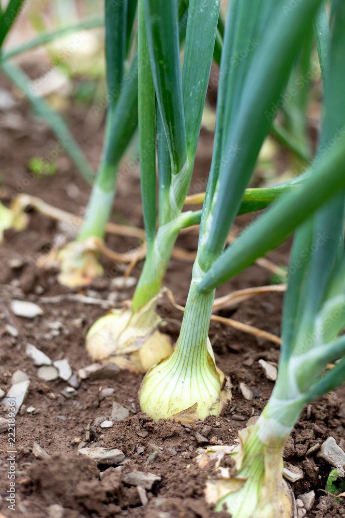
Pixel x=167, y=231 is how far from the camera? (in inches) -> 20.0in
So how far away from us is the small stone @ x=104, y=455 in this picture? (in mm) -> 452mm
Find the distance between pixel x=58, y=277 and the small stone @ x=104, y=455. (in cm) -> 24.0cm
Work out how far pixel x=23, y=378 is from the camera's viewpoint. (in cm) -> 52.3cm
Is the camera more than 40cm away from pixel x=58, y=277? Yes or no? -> yes
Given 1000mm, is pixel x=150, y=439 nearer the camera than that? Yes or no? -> yes
